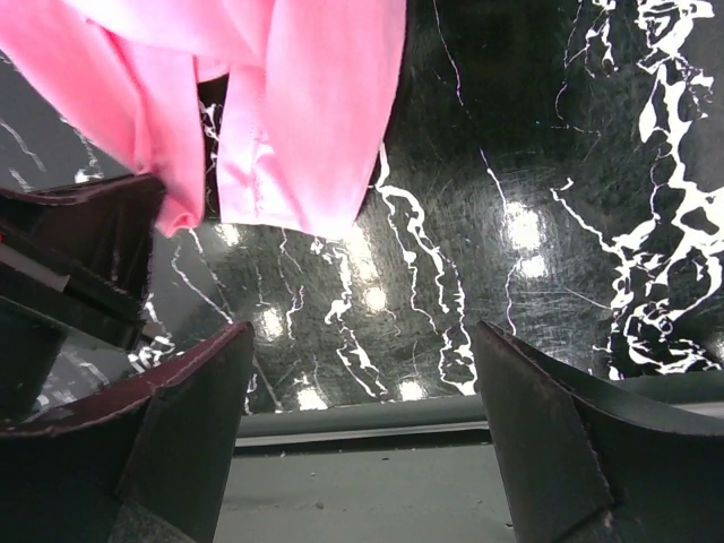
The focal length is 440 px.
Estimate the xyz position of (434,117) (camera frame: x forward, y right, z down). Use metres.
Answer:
(0.208, 0.032, -0.075)

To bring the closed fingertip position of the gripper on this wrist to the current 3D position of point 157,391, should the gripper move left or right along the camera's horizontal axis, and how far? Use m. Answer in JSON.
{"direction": "left", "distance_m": 0.040}

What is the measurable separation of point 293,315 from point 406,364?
78 millimetres

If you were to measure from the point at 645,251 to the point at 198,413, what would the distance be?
21.3 cm

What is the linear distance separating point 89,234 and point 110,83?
3.41 inches

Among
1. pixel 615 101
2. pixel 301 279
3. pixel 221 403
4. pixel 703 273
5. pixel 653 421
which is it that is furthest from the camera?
pixel 301 279

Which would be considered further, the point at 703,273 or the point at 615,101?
the point at 703,273

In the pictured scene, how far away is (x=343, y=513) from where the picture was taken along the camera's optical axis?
14.34 inches

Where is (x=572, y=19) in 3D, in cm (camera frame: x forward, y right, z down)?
(17.8, 8.4, -10.5)

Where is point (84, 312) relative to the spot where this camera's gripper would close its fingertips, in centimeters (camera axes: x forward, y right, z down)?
(2.4, -11.0, -0.5)

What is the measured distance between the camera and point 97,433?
0.065 metres

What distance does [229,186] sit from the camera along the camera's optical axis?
0.233 m

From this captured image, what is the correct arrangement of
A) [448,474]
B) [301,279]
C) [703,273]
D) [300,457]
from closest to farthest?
1. [703,273]
2. [301,279]
3. [448,474]
4. [300,457]

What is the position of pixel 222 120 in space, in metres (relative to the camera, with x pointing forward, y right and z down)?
(0.217, -0.071, -0.077)

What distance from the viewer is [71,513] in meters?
0.062

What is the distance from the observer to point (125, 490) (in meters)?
0.072

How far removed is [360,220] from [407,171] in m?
0.038

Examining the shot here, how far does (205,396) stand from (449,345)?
0.184 metres

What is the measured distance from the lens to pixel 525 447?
0.103 metres

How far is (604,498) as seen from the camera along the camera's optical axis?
69 millimetres

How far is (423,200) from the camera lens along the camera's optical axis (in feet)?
0.748

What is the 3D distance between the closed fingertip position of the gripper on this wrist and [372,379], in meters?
0.152

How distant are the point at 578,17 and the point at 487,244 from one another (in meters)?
0.106

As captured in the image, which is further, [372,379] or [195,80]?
[372,379]

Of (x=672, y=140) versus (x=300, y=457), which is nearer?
(x=672, y=140)

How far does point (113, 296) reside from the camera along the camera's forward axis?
0.191 m

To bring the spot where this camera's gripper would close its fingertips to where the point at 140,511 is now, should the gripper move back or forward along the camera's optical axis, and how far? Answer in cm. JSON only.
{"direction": "back", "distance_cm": 7.2}
